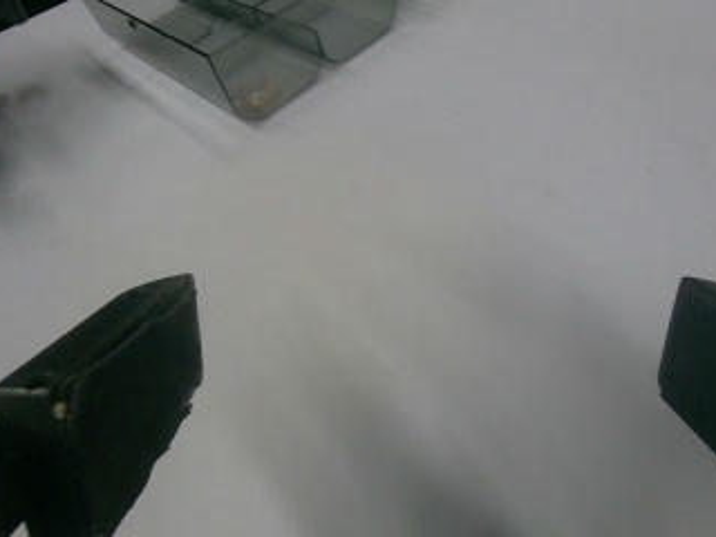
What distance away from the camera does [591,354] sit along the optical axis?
14.9cm

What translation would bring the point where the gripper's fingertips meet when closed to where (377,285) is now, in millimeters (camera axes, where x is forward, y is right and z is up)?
(73, -6, 0)

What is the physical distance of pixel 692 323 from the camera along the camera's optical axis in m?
0.080

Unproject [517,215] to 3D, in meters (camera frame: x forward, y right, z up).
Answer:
(0.189, 0.063, 0.021)

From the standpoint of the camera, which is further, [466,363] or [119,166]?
[119,166]

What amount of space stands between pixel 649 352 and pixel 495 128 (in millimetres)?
121

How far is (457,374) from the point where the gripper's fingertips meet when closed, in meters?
0.056

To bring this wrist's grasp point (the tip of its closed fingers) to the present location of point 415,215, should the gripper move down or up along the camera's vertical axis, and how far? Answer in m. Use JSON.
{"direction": "up", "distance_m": 0.028}

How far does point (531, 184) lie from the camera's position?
0.197 meters

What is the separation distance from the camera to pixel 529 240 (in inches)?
7.12

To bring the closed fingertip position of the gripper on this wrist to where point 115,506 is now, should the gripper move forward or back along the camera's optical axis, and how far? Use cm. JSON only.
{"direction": "back", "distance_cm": 4.7}

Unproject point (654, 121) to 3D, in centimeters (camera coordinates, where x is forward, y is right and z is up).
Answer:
(20.1, 12.7, 6.3)

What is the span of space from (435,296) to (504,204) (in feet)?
0.166

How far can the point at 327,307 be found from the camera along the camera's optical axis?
184 millimetres

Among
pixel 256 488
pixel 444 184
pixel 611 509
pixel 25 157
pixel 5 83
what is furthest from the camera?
pixel 5 83

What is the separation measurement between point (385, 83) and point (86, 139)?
0.600 feet

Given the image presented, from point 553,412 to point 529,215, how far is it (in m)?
0.079

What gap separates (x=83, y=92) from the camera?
0.334 m

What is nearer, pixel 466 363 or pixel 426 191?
pixel 466 363

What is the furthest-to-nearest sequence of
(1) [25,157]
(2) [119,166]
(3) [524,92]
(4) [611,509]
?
1. (1) [25,157]
2. (2) [119,166]
3. (3) [524,92]
4. (4) [611,509]

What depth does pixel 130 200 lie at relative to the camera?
253 millimetres

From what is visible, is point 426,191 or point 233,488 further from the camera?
point 426,191

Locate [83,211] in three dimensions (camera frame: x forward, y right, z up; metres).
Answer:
(0.256, -0.141, 0.029)

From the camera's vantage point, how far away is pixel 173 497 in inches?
6.13

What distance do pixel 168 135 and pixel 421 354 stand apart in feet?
0.666

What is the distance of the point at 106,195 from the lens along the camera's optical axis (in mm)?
259

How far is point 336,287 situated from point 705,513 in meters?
0.131
